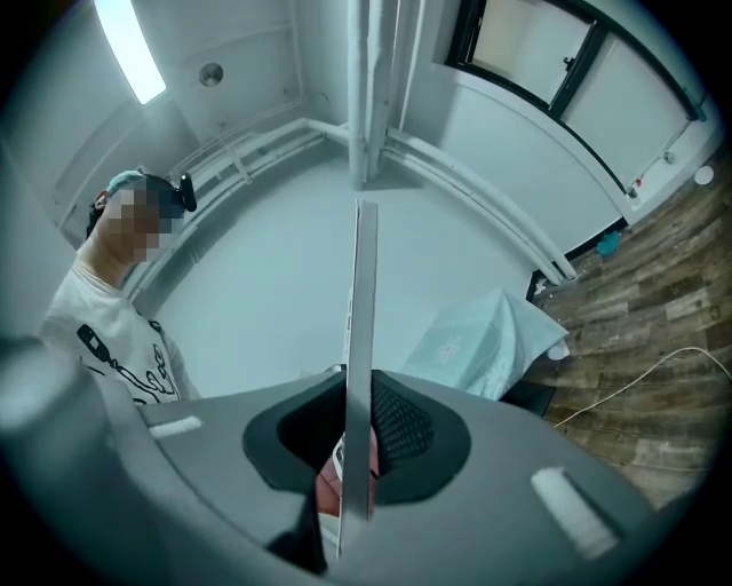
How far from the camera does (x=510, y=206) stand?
0.413 metres

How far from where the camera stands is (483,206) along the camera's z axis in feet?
1.581

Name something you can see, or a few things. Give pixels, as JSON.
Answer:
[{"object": "book", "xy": [363, 345]}]

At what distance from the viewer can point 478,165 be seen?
1.380 ft

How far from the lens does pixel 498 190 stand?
0.418 m

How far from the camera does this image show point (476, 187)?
0.466 m

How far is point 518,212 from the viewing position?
15.93 inches

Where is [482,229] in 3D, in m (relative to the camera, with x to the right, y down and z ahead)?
(0.411, -0.213, 0.525)

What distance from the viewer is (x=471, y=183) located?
471 mm

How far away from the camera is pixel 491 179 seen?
414 millimetres
